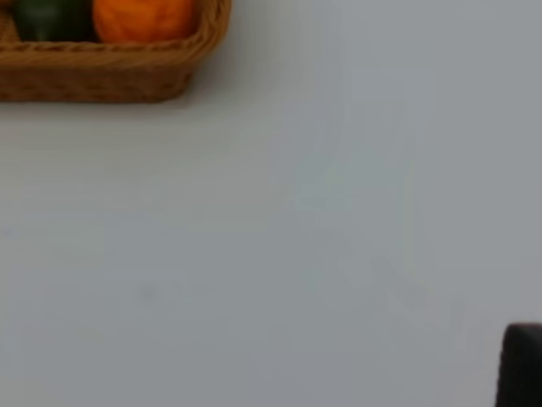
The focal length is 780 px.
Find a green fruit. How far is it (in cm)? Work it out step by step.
Pixel: (53, 0)
Opposite edges: (13, 3), (90, 3)
Apparent size = 90 - 13 = 77 px
Physical size: about 5.4 cm
Depth = focal length * physical size / apparent size = 780 * 5.4 / 77 = 54.7 cm
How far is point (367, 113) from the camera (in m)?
0.542
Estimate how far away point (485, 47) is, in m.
0.585
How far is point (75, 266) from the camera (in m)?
0.462
